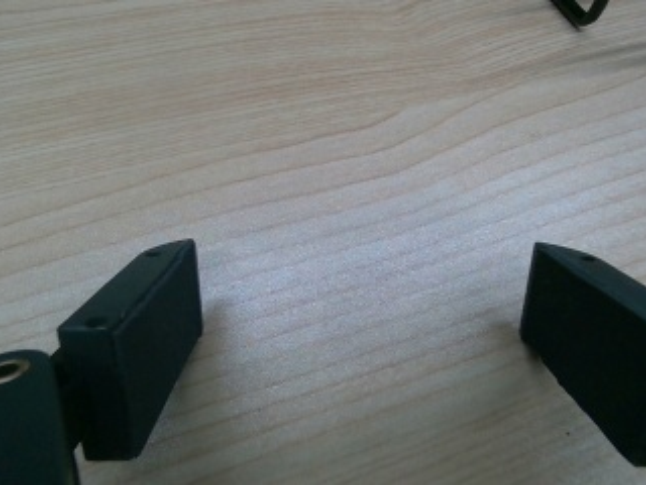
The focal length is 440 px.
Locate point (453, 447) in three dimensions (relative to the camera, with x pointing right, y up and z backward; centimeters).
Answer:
(2.8, -4.4, -9.3)

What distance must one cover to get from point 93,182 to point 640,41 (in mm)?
189

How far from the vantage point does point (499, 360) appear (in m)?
0.102

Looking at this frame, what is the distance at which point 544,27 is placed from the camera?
0.158 m

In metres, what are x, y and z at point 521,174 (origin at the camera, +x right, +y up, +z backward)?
(0.058, 0.020, -0.127)

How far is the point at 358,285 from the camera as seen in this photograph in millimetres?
111

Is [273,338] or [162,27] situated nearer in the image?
[273,338]

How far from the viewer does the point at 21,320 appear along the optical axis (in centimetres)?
10.5

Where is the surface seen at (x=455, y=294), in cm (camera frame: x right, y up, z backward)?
(3.3, -1.3, -11.0)

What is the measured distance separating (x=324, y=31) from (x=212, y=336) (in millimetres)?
114

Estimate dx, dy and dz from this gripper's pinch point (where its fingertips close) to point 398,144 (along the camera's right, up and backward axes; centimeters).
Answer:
(1.4, 3.7, -1.8)

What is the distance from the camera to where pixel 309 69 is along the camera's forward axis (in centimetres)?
14.6

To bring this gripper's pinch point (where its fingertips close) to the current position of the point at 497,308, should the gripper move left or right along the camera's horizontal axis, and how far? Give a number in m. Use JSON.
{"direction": "right", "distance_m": 0.034}

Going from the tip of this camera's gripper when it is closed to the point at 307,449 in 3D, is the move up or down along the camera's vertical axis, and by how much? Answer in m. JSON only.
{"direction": "down", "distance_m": 0.037}

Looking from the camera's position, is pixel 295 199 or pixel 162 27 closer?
pixel 295 199

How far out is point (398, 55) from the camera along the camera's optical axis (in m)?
0.150

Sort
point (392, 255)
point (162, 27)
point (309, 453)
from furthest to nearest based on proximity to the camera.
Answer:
point (162, 27) > point (392, 255) > point (309, 453)

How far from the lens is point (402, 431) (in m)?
0.095

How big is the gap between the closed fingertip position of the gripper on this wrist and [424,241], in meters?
0.020

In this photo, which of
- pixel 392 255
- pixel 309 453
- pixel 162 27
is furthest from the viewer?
pixel 162 27

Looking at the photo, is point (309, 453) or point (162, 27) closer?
point (309, 453)

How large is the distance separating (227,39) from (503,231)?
0.113 meters

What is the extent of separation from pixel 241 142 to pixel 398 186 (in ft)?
0.160

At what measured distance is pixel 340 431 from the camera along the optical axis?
95 millimetres

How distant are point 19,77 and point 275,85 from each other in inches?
3.37

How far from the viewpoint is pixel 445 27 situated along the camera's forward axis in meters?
0.158

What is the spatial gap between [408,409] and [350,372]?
0.015 m
